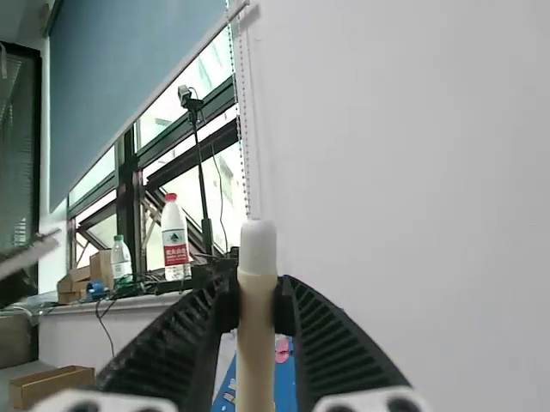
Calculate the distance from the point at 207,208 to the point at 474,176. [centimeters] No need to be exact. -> 75 cm
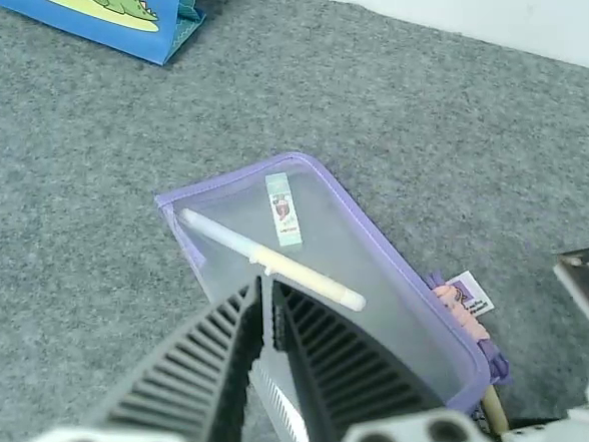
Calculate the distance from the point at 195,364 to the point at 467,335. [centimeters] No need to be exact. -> 23 cm
